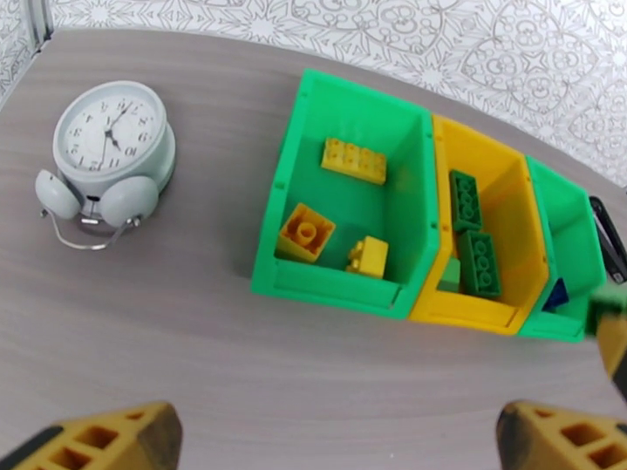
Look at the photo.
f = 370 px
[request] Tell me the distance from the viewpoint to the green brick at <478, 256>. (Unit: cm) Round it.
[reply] 33 centimeters
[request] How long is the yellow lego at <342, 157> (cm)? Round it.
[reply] 6 centimeters
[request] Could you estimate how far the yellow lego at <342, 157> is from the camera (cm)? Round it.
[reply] 34 centimeters
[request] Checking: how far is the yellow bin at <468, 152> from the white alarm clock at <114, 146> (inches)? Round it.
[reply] 13 inches
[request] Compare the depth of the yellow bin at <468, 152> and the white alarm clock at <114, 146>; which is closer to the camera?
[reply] the white alarm clock
